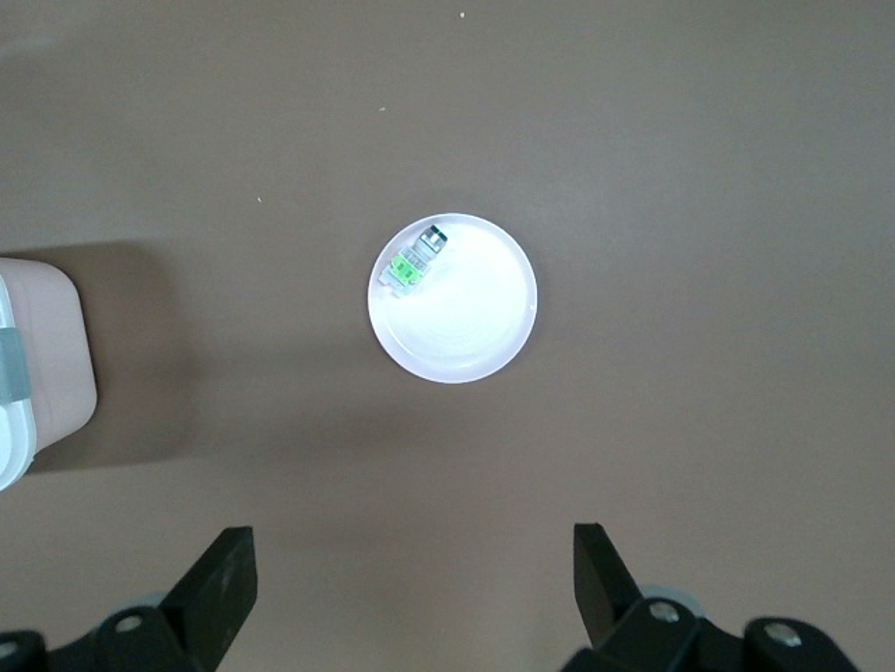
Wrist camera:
**For alignment with the pink plate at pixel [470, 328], how much vertical motion in the tool frame does the gripper need? Measure in millimetres. Leave out the unit. Count down as positive.**
-19

**Does reaching the pink plate mean moving the hand left or right?**
right

**Is the pink plate still farther away than 1000 mm along the line the tool tip is pointing? Return a boolean.**
false

